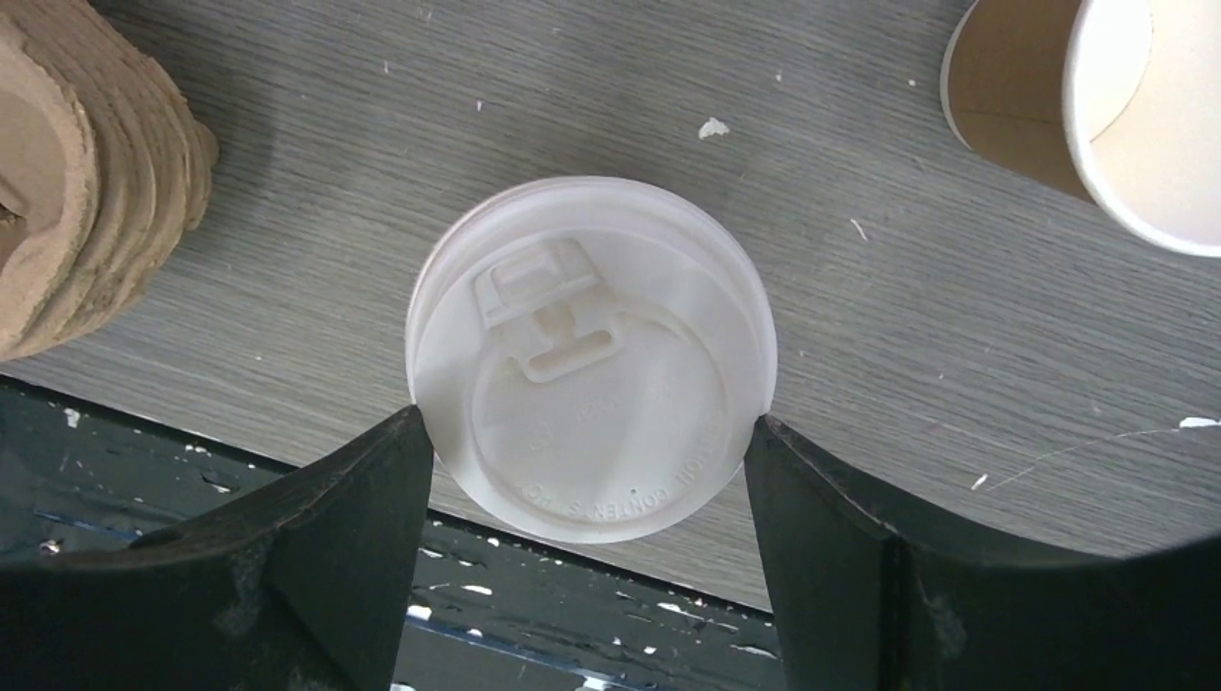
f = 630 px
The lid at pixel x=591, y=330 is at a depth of 13.2cm.
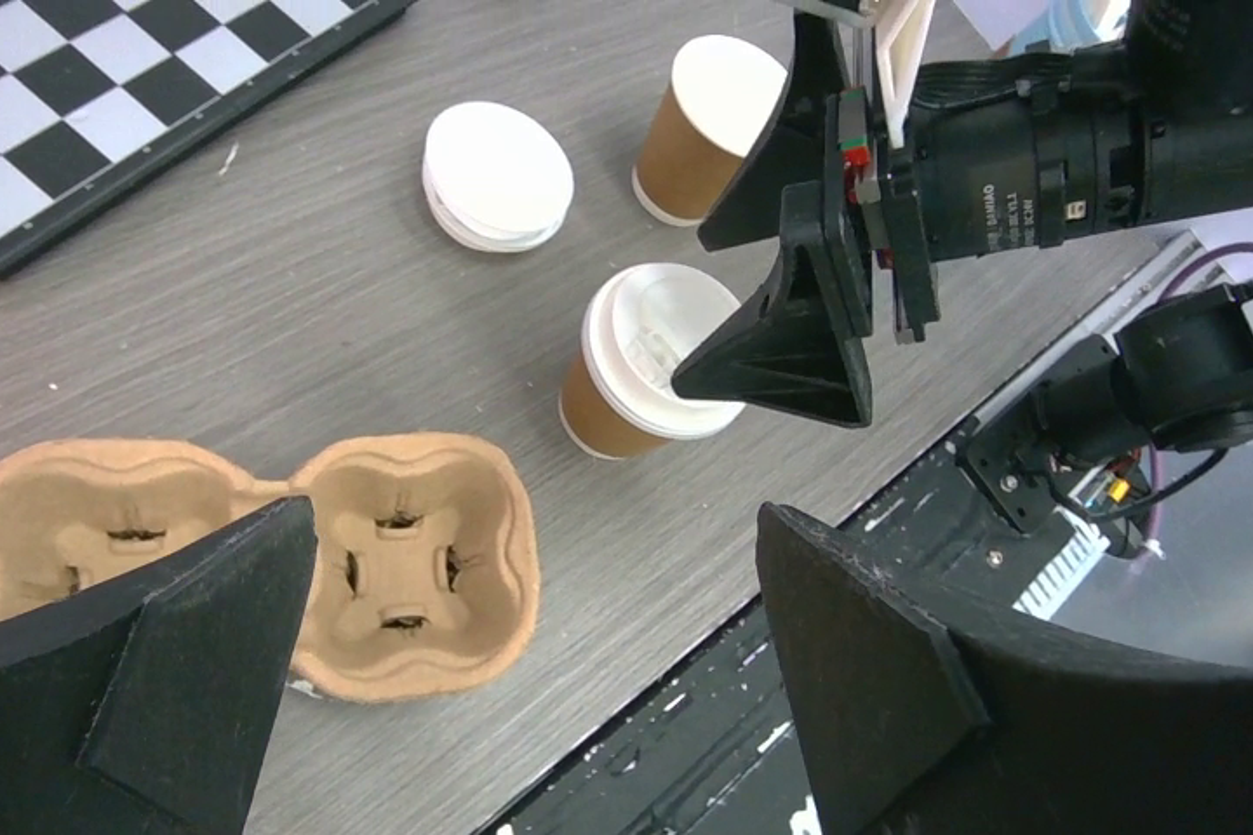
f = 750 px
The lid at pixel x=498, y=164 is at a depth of 44.5cm.
